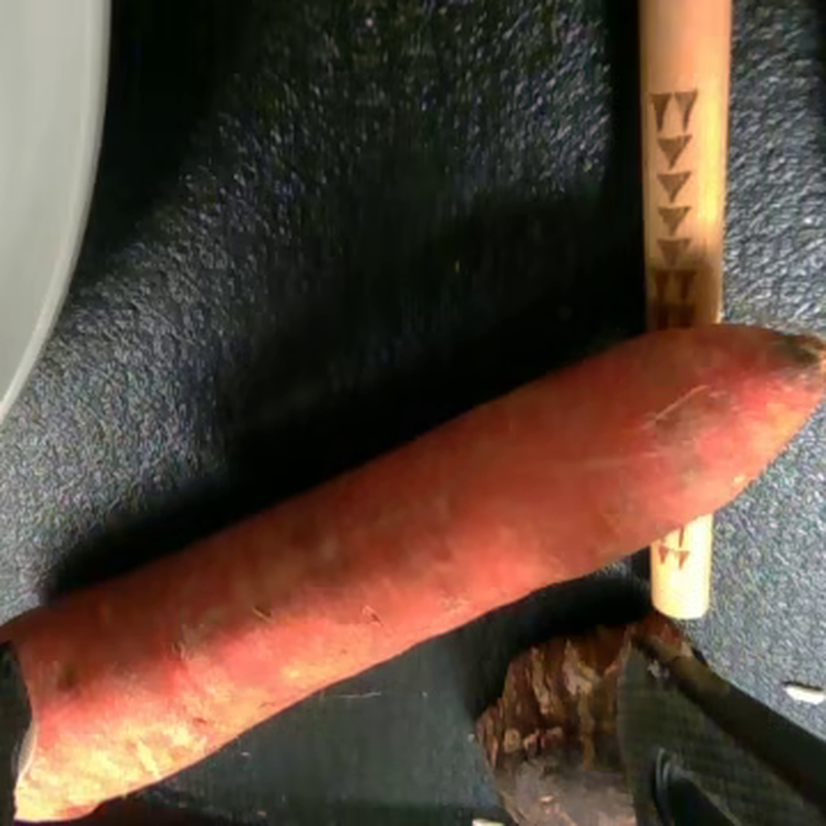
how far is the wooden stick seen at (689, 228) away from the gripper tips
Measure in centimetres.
7 cm
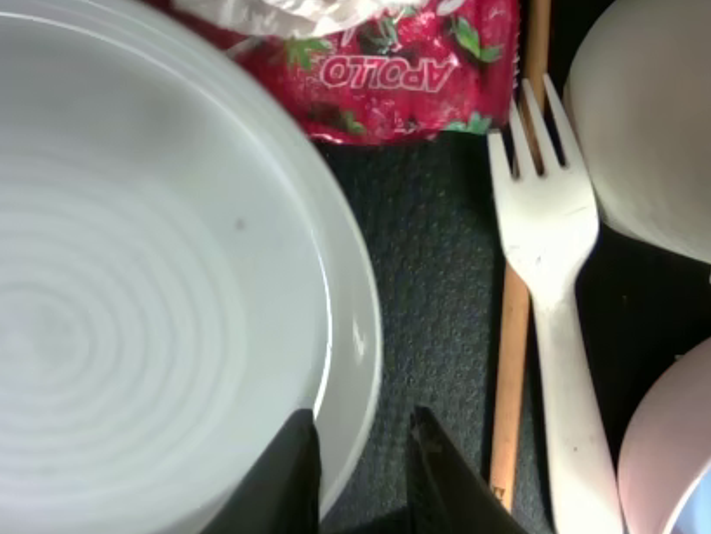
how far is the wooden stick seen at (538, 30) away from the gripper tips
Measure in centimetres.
11 cm
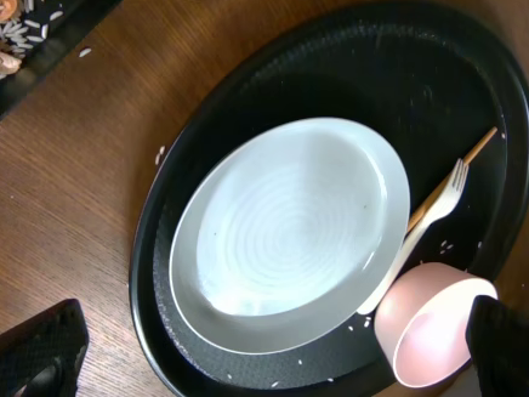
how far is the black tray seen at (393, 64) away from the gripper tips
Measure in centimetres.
23 cm
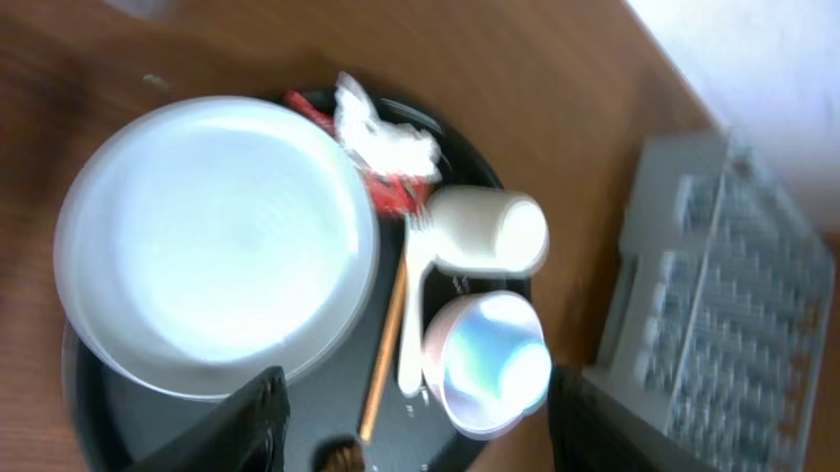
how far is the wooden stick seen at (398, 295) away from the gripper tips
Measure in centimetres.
26 cm
